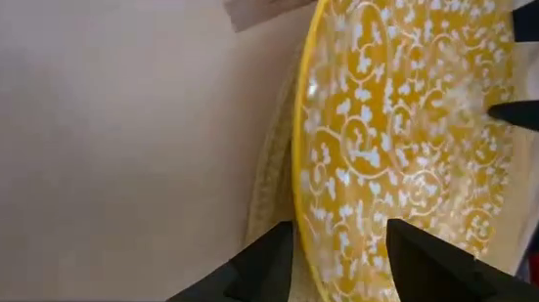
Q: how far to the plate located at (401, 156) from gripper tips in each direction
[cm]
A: Approximately 3.6 centimetres right, 1.0 centimetres up and 6.1 centimetres forward.
